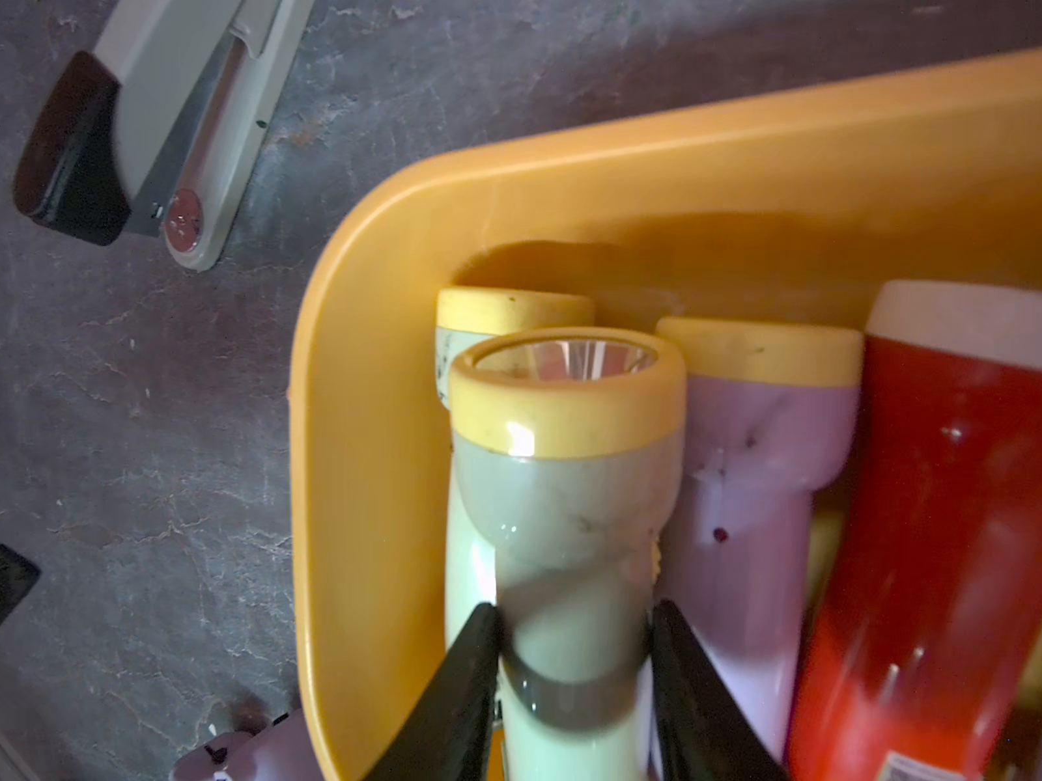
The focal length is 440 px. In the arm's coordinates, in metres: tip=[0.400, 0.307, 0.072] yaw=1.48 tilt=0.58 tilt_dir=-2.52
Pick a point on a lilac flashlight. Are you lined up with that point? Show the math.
Lilac flashlight: at (758, 461)
Where the gripper would land: (572, 632)
Gap right in the picture ≈ 0.037 m
Gap up in the picture ≈ 0.034 m
Picture right, in the arm's axes = (cos(yaw), sin(yaw)) = (cos(1.48), sin(1.48)) = (0.091, 0.996)
Picture up, in the arm's axes = (-sin(yaw), cos(yaw)) = (-0.996, 0.091)
Move = gap right × picture right + gap up × picture up = 0.037 × (0.091, 0.996) + 0.034 × (-0.996, 0.091) = (-0.030, 0.040) m
Goal = tip + move = (0.400, 0.307) + (-0.030, 0.040) = (0.370, 0.347) m
Length of the move = √((-0.030)² + 0.040²) = 0.050 m
Lined up (within 0.02 m)? 0.050 ≥ 0.02, so no
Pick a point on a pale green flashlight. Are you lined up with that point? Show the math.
Pale green flashlight: at (561, 506)
Where the gripper would land: (572, 632)
Gap right in the picture ≈ 0.005 m (measured in the arm's xy plane; from this camera angle, the point appears left of the landing spot)
Gap up in the picture ≈ 0.031 m
Picture right, in the arm's axes = (cos(yaw), sin(yaw)) = (cos(1.48), sin(1.48)) = (0.091, 0.996)
Picture up, in the arm's axes = (-sin(yaw), cos(yaw)) = (-0.996, 0.091)
Move = gap right × picture right + gap up × picture up = 0.005 × (0.091, 0.996) + 0.031 × (-0.996, 0.091) = (-0.030, 0.008) m
Goal = tip + move = (0.400, 0.307) + (-0.030, 0.008) = (0.370, 0.315) m
Length of the move = √((-0.030)² + 0.008²) = 0.031 m
Lined up (within 0.02 m)? 0.031 ≥ 0.02, so no
